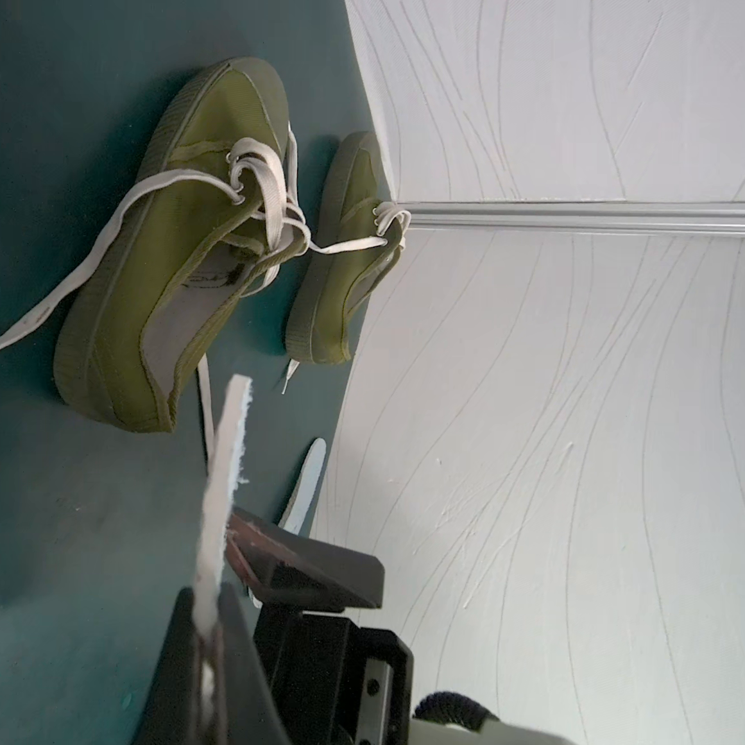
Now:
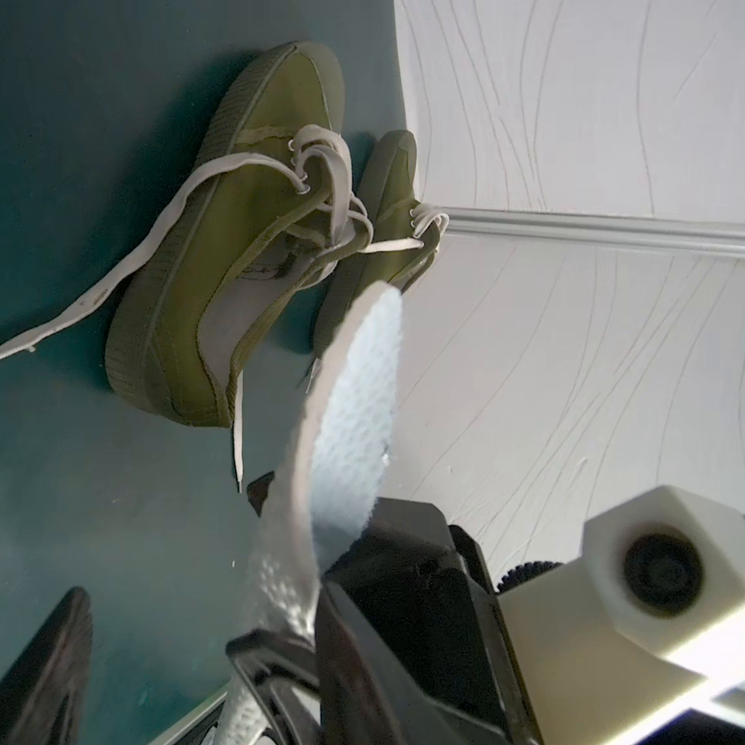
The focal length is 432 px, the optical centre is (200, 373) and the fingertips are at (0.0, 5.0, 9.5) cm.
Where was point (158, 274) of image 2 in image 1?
[99, 290]
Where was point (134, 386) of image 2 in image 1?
[80, 397]
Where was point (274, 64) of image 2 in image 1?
[207, 82]
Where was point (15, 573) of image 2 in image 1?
out of view
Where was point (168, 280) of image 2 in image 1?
[106, 295]
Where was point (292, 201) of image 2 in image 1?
[228, 212]
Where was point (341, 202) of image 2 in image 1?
[273, 210]
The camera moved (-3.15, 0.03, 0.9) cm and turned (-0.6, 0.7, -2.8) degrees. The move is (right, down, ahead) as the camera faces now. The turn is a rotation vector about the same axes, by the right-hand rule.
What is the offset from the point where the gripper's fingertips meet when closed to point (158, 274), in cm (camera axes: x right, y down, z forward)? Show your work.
In image 1: (99, 290)
Lens distortion: small
With the camera's turn undone = (99, 290) rotated by (0.6, -0.7, 2.8) degrees = (98, 280)
Shift in x = 98 − 158 = -60 px
Pixels from centre = 98 − 200 = -102 px
Depth = (focal length × move right − pixels from centre × move ahead) / shift = (432 × (-3.15) − (-102) × 0.9) / (-60) = (-1360.8 − (-91.8)) / (-60) = -1269 / (-60) = 21.1 cm
Right of the camera ≈ -2.1 cm
Down from the camera ≈ -4.5 cm
From the fingertips = (right, down, depth) − fingertips = (-2.1, -4.5, 21.1) − (0.0, 5.0, 9.5) = (-2.1, -9.5, 11.6) cm
Between the fingers? no
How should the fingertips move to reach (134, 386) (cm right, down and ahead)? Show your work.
In image 1: (80, 397)
Lens distortion: small
With the camera's turn undone = (80, 397) rotated by (0.6, -0.7, 2.8) degrees = (73, 387)
Shift in x = 73 − 134 = -61 px
Pixels from centre = 73 − 200 = -127 px
Depth = (focal length × move right − pixels from centre × move ahead) / shift = (432 × (-3.15) − (-127) × 0.9) / (-61) = (-1360.8 − (-114.3)) / (-61) = -1246.5 / (-61) = 20.4 cm
Right of the camera = (x − centre x) × depth / focal length = (134 − 200) × 20.4 / 432 = -3.1 cm
Down from the camera = (y − centre y) × depth / focal length = (386 − 373) × 20.4 / 432 = 0.6 cm
From the fingertips = (right, down, depth) − fingertips = (-3.1, 0.6, 20.4) − (0.0, 5.0, 9.5) = (-3.1, -4.4, 10.9) cm
Between the fingers? no
